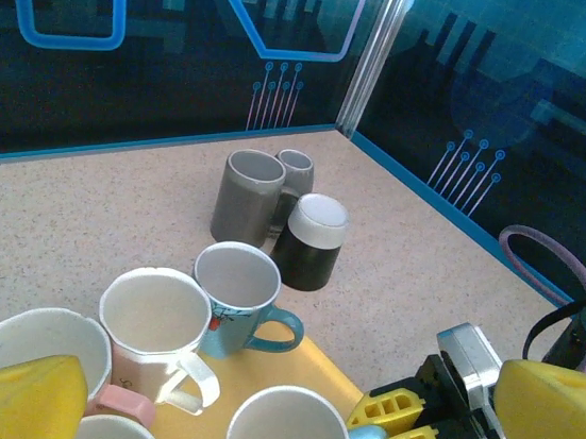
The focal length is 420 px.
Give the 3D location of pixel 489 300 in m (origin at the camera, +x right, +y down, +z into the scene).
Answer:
(0.302, 0.124, 0.636)

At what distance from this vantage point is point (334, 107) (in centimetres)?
98.1

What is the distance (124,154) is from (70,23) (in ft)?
0.63

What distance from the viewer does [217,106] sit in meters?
0.78

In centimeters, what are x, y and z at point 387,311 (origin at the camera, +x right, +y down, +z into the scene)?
(12.6, 12.3, 55.2)

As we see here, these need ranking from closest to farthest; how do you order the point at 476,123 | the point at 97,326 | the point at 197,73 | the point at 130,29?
the point at 97,326 < the point at 130,29 < the point at 197,73 < the point at 476,123

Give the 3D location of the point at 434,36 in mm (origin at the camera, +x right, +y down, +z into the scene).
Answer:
(278, -360, 824)

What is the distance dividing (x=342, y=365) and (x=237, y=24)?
0.56 metres

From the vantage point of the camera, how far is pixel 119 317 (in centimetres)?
31.6

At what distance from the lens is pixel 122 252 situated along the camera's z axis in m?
0.49

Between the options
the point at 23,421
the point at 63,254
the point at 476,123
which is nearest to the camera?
the point at 23,421

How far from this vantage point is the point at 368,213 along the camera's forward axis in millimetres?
726

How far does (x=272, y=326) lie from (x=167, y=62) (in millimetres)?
456

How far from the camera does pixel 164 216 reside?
1.862 feet

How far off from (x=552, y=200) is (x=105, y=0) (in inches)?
30.07

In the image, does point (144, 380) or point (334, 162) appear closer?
point (144, 380)

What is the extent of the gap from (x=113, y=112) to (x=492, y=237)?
0.72 m

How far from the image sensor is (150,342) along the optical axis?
0.33m

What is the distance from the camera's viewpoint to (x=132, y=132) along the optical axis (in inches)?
27.60

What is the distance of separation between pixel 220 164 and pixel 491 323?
491 millimetres

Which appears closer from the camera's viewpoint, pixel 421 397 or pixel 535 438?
pixel 535 438

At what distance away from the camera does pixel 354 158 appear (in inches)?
34.59

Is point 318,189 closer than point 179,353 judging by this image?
No
